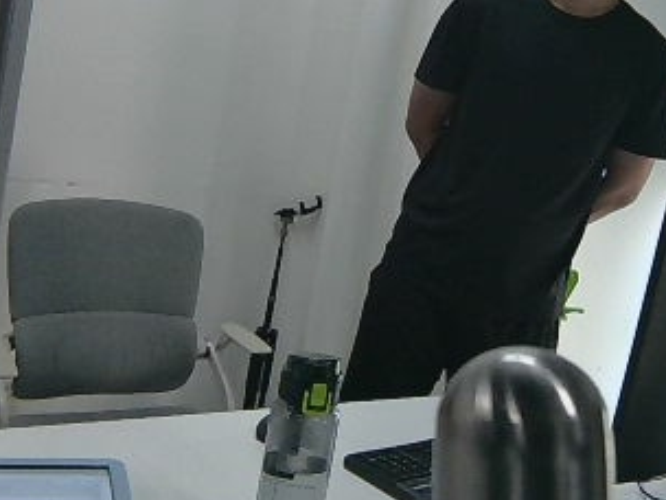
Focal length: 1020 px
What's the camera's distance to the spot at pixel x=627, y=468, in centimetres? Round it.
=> 110 centimetres.
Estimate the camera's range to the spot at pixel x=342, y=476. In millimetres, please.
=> About 1349 millimetres from the camera.
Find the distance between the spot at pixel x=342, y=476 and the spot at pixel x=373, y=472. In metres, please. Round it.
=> 0.04 metres
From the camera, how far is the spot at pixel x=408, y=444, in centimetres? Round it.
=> Maybe 147 centimetres.
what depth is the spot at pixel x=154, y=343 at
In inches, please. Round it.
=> 95 inches or so.
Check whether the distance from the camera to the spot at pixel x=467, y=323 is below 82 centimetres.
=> no
